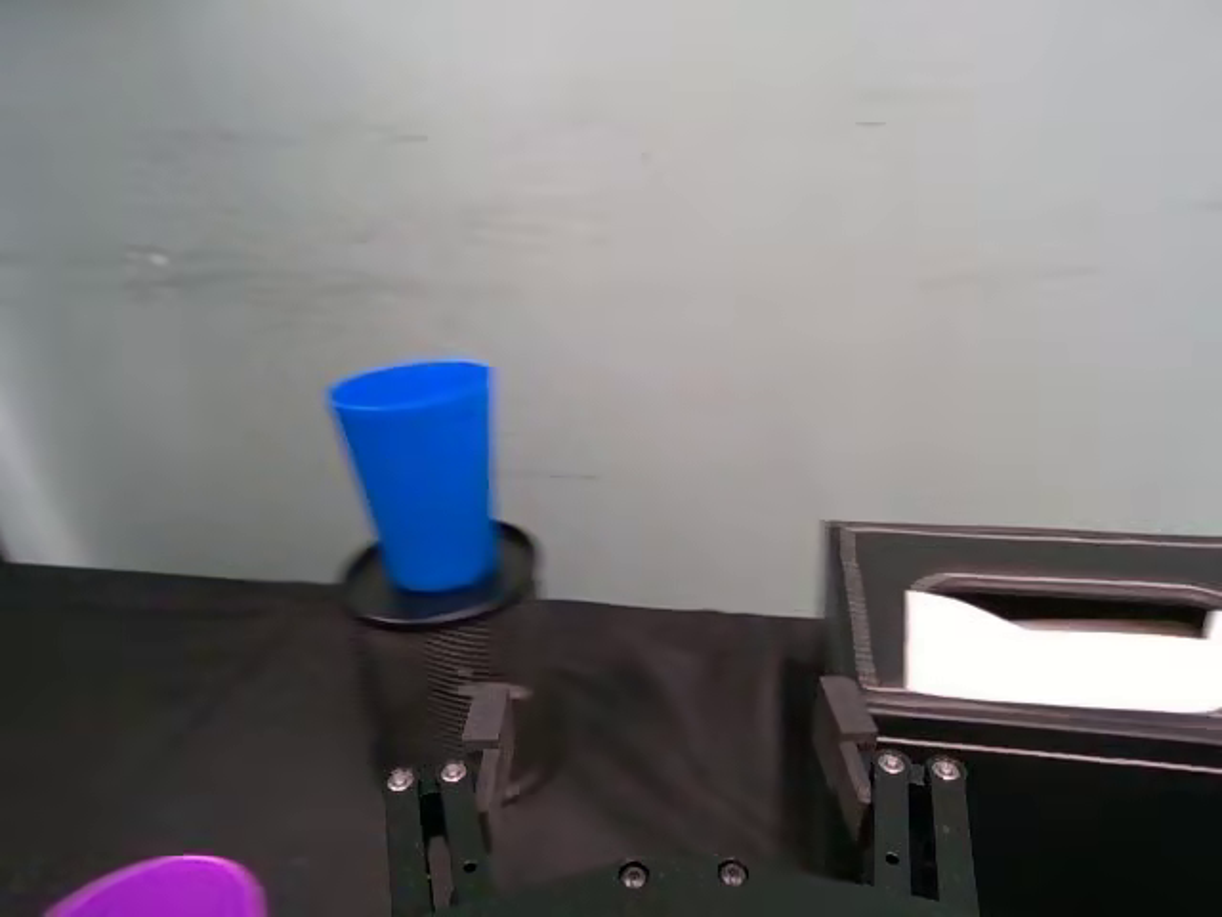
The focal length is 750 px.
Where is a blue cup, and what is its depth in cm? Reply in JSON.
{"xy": [413, 419], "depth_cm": 26.7}
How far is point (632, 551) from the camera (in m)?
0.79
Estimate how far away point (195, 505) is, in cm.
87.2
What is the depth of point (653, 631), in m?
0.43
